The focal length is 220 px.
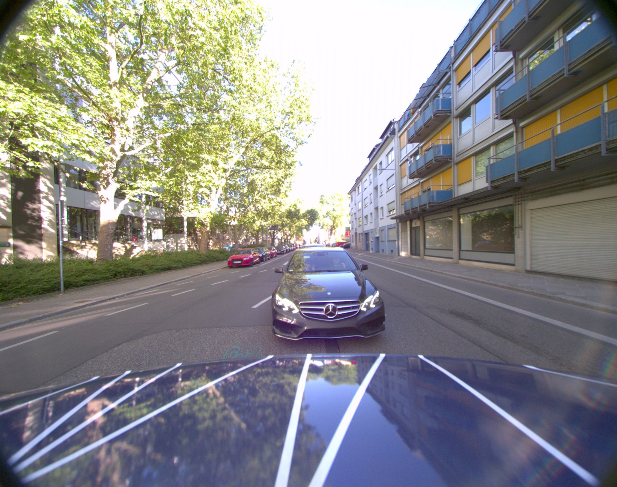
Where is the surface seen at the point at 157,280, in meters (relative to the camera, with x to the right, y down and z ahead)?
(-7.76, 1.74, 11.05)

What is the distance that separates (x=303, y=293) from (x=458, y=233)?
12916 mm

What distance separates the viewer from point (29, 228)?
12.9 m

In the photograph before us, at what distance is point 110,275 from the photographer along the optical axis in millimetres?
9409

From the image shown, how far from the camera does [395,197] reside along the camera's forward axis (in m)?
21.9

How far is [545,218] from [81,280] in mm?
17714

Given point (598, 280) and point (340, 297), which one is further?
point (598, 280)

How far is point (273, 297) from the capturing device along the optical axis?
149 inches

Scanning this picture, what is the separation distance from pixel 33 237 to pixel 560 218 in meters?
26.0

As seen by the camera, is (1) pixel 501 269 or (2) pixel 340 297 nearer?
(2) pixel 340 297

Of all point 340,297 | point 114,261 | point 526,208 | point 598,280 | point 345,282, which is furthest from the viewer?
point 114,261

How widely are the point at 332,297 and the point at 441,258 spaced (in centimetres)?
1435

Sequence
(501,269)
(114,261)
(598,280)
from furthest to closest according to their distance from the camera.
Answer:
(114,261) → (501,269) → (598,280)

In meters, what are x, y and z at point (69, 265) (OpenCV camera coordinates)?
(-9.85, 0.82, 8.88)

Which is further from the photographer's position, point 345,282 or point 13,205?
point 13,205

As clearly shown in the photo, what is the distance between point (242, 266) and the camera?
51.8ft

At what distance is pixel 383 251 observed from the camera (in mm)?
26897

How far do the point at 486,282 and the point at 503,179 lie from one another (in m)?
3.96

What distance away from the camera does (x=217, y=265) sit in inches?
723

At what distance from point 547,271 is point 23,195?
86.2ft

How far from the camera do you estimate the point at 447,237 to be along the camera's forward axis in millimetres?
16798

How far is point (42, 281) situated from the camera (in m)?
7.33

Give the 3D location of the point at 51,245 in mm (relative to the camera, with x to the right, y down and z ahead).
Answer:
(-16614, -60, 13922)
